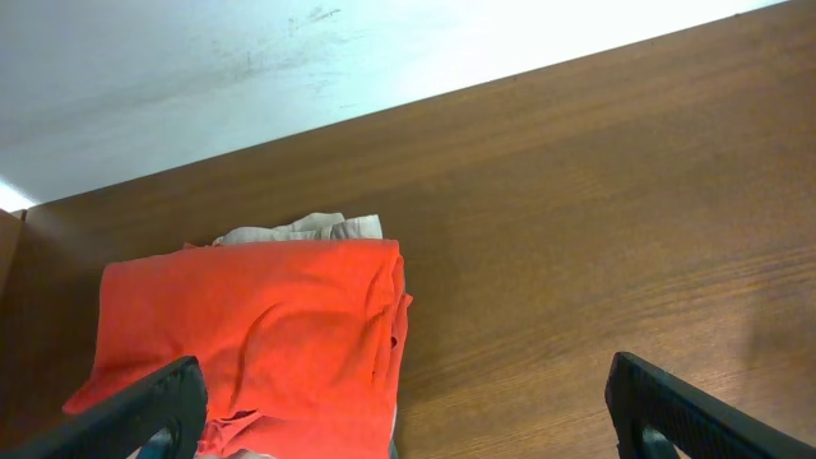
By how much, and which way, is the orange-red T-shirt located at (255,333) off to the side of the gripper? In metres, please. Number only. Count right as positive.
-0.121

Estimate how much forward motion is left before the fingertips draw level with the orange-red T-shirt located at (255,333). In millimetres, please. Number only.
185

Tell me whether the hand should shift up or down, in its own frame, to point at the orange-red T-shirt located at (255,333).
down

